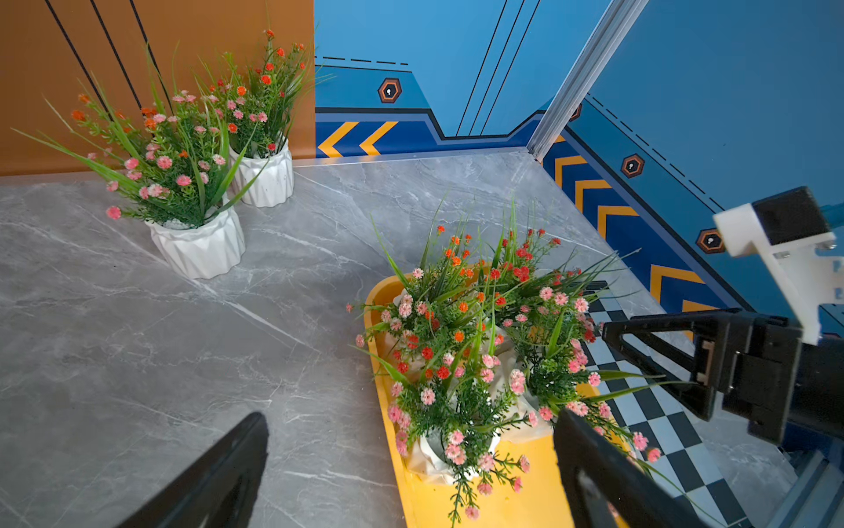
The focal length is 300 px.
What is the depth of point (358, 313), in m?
0.404
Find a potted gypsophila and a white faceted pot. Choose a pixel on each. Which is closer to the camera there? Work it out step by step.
Potted gypsophila: pixel (174, 182), depth ≈ 27.2 cm
White faceted pot: pixel (200, 251), depth ≈ 33.9 cm
Comparison: 27.2 < 33.9
Closer: potted gypsophila
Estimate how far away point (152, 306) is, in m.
0.344
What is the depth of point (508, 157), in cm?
73.8
